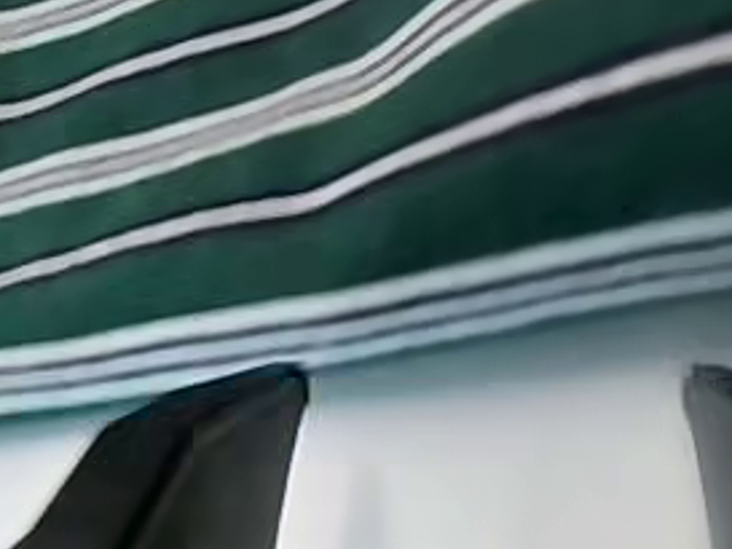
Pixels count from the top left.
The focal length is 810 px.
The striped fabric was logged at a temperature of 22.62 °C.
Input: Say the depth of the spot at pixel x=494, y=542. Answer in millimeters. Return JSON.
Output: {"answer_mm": 114}
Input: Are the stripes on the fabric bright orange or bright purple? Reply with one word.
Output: Neither
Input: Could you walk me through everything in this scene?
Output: A dark green fabric with white and grey stripes spreads across the upper part of the view, with a few gentle ripples in it. Beneath it is a plain, pale surface. Two dark gripper fingers reach in from the bottom, one on the left and one at the right edge.
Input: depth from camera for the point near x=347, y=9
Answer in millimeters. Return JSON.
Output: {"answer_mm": 146}
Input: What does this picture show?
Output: It shows a close-up of striped fabric lying on a pale surface, with the dark fingers of a gripper at the bottom.
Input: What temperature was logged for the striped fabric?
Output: 22.62 °C
